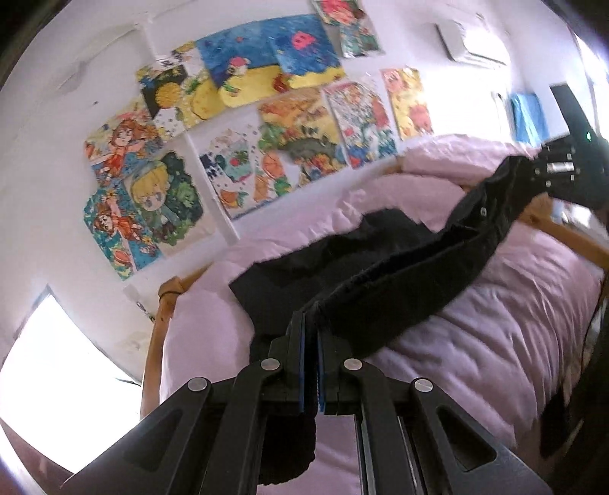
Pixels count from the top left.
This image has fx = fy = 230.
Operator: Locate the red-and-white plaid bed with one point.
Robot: No red-and-white plaid bed in view
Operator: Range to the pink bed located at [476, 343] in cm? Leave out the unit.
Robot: 26.6
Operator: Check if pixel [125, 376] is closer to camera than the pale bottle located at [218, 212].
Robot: Not in the image
